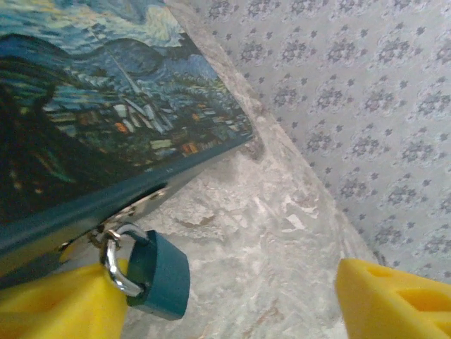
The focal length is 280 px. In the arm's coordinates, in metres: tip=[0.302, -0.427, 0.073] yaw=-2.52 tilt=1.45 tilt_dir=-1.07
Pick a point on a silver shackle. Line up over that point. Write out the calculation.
Silver shackle: at (116, 265)
Going straight down, the gripper lands at: (137, 327)
Gap right in the picture ≈ -0.034 m
Gap up in the picture ≈ -0.010 m, ignoring height (the point only appears above the landing spot because of the viewpoint)
Picture right, in the arm's axes = (cos(yaw), sin(yaw)) = (cos(-2.52), sin(-2.52)) = (-0.813, -0.582)
Picture up, in the arm's axes = (-sin(yaw), cos(yaw)) = (0.582, -0.813)
Move = gap right × picture right + gap up × picture up = -0.034 × (-0.813, -0.582) + (-0.010) × (0.582, -0.813) = (0.022, 0.028) m
Target = tip + move = (0.302, -0.427) + (0.022, 0.028) = (0.324, -0.399) m
Distance to move = √(0.022² + 0.028²) = 0.036 m
Lined up before moving (within 0.02 m)? 0.036 ≥ 0.02, so no
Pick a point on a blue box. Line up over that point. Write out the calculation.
Blue box: at (106, 120)
Going straight down, the gripper lands at: (137, 327)
Gap right in the picture ≈ -0.060 m
Gap up in the picture ≈ 0.002 m
Picture right, in the arm's axes = (cos(yaw), sin(yaw)) = (cos(-2.52), sin(-2.52)) = (-0.813, -0.582)
Picture up, in the arm's axes = (-sin(yaw), cos(yaw)) = (0.582, -0.813)
Move = gap right × picture right + gap up × picture up = -0.060 × (-0.813, -0.582) + 0.002 × (0.582, -0.813) = (0.050, 0.033) m
Target = tip + move = (0.302, -0.427) + (0.050, 0.033) = (0.352, -0.394) m
Distance to move = √(0.050² + 0.033²) = 0.060 m
Lined up before moving (within 0.02 m)? 0.060 ≥ 0.02, so no
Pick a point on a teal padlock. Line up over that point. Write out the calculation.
Teal padlock: at (158, 275)
Going straight down, the gripper lands at: (137, 327)
Gap right in the picture ≈ -0.022 m, ignoring height (the point only appears right of the landing spot because of the viewpoint)
Gap up in the picture ≈ -0.007 m, ignoring height (the point only appears above the landing spot because of the viewpoint)
Picture right, in the arm's axes = (cos(yaw), sin(yaw)) = (cos(-2.52), sin(-2.52)) = (-0.813, -0.582)
Picture up, in the arm's axes = (-sin(yaw), cos(yaw)) = (0.582, -0.813)
Move = gap right × picture right + gap up × picture up = -0.022 × (-0.813, -0.582) + (-0.007) × (0.582, -0.813) = (0.014, 0.018) m
Target = tip + move = (0.302, -0.427) + (0.014, 0.018) = (0.316, -0.409) m
Distance to move = √(0.014² + 0.018²) = 0.023 m
Lined up before moving (within 0.02 m)? 0.023 ≥ 0.02, so no
